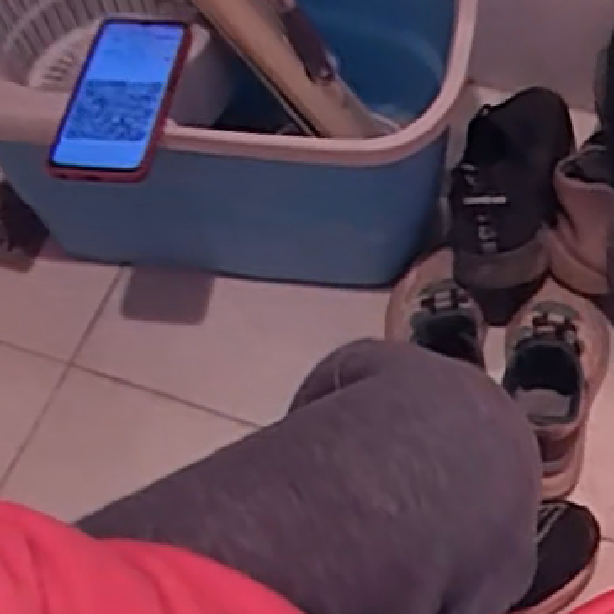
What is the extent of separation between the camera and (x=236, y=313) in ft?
3.447

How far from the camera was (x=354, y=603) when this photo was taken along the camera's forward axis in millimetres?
407

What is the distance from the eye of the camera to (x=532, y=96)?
1.105m

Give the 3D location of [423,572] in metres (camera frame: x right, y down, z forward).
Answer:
(0.046, 0.106, 0.401)

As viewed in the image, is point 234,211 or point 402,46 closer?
point 234,211

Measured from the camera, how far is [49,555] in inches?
14.59

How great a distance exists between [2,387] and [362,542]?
0.734 m

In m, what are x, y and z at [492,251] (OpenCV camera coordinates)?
(0.165, -0.050, 0.905)

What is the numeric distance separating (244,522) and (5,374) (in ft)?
2.299

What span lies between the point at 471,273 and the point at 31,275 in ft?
1.533

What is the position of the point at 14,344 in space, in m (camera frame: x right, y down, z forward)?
(-0.293, 0.038, 1.062)

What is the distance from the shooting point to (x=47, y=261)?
3.604ft

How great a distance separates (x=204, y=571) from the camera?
1.333 ft

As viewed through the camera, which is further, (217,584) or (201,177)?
(201,177)

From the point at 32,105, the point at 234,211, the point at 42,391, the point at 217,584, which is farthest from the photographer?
the point at 42,391

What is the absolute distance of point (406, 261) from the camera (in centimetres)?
102.4

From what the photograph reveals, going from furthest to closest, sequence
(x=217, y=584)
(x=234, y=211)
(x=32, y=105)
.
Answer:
(x=234, y=211) > (x=32, y=105) > (x=217, y=584)

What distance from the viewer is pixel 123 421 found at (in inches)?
40.21

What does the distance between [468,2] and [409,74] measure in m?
0.192

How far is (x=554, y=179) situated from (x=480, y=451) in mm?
629

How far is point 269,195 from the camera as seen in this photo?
0.883 meters

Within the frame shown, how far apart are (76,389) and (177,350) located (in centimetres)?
10.5

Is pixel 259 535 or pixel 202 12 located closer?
pixel 259 535
